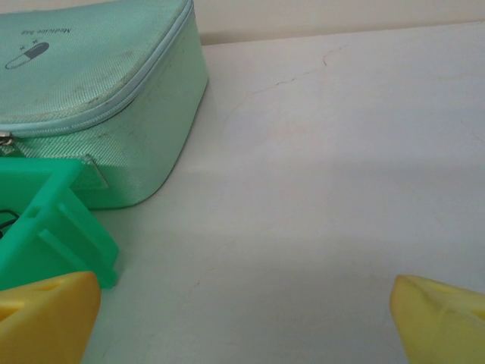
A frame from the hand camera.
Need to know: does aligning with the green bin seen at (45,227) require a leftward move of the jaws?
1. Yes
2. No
1

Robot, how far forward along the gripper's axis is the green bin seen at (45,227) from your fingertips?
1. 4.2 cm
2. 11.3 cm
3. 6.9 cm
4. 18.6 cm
1

